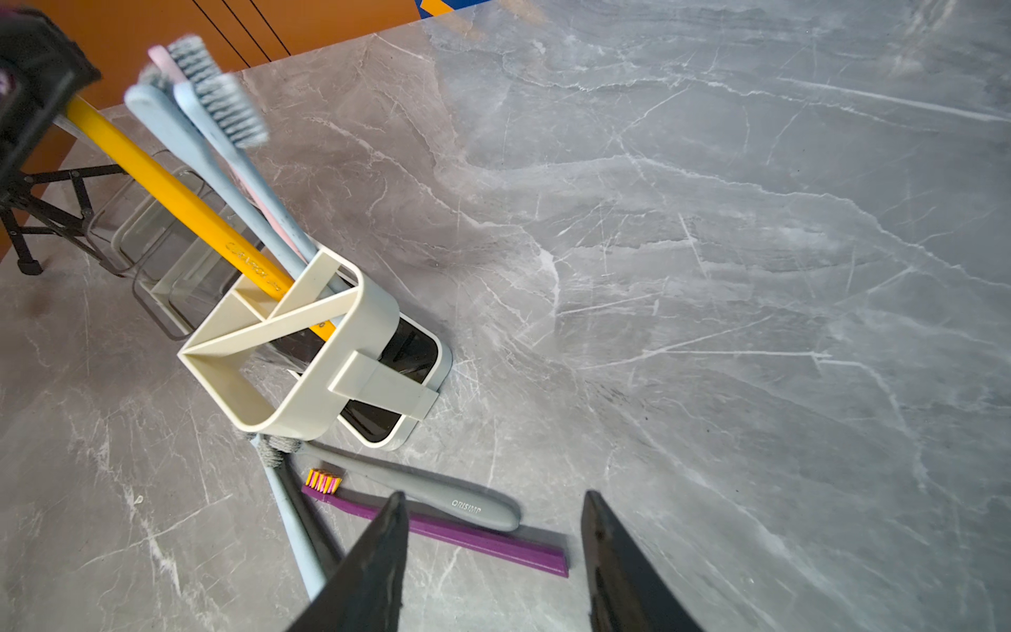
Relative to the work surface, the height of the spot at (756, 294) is 0 cm.
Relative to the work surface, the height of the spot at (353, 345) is 10 cm.
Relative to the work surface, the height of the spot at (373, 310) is 11 cm.
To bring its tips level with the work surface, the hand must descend 13 cm.
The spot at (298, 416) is 11 cm above the work surface.
